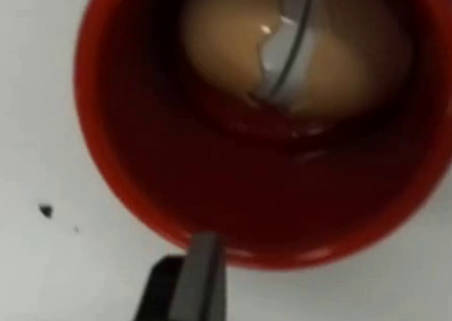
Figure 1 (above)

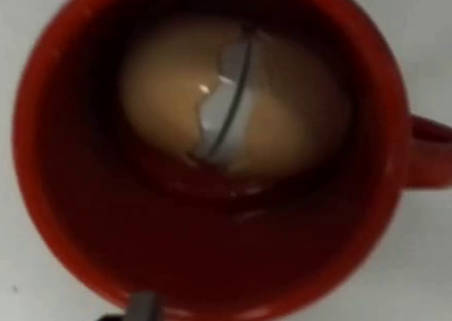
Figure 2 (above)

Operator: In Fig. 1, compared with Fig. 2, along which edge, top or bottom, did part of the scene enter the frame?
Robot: bottom
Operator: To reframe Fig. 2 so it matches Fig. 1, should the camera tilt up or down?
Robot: down
